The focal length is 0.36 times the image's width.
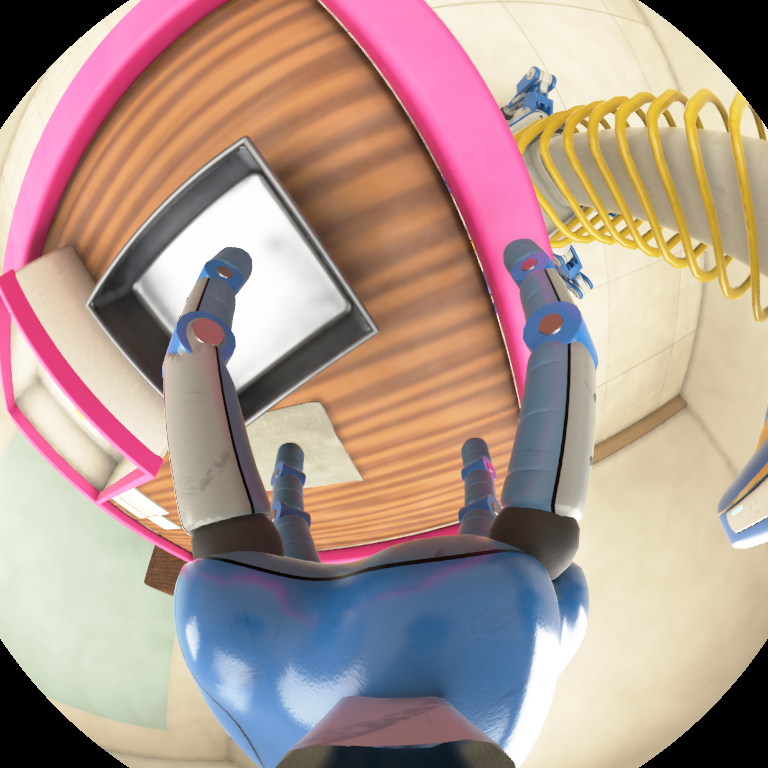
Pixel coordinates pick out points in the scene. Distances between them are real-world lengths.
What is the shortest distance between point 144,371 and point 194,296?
0.089 meters

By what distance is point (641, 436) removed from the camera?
134.2 centimetres

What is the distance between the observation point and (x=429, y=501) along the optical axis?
13.74 inches

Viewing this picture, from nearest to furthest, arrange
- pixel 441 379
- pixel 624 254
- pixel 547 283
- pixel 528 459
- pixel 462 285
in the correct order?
pixel 528 459
pixel 547 283
pixel 462 285
pixel 441 379
pixel 624 254

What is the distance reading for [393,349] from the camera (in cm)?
20.4

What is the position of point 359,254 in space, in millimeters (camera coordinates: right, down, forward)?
(-15, -81, 160)

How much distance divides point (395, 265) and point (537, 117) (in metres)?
0.632

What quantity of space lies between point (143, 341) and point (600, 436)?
7.031ft

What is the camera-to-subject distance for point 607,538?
1.089m

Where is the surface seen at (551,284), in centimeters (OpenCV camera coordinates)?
(5.0, -2.9, 6.8)

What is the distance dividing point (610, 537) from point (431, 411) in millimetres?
1788

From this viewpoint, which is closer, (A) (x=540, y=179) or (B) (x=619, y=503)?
(A) (x=540, y=179)

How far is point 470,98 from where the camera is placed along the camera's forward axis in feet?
0.255

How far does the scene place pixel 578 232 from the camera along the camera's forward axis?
447 millimetres

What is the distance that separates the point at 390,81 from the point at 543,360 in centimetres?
15.9

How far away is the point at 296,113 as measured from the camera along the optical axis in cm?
10.0

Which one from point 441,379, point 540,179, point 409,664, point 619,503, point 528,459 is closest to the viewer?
point 409,664

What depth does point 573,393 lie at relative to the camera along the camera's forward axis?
1.88 inches

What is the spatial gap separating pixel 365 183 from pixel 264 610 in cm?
18.2

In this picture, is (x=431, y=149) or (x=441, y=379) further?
(x=441, y=379)

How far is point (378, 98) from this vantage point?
98 millimetres

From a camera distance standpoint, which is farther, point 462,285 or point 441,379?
point 441,379

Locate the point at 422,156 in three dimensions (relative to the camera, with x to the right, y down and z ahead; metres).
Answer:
(0.022, -0.132, 0.122)
